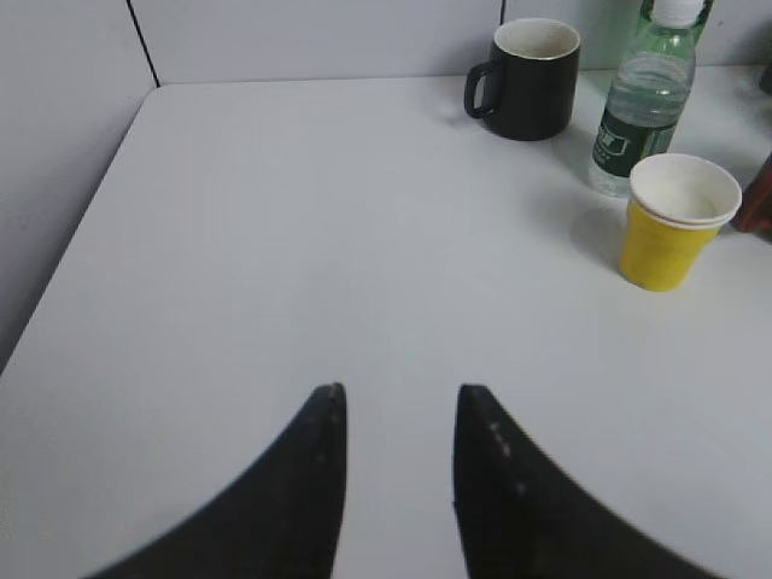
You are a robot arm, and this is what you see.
[request] Length of the yellow cup at 678,220 (longest side)? [centimetres]
[reply] about 9.8 centimetres
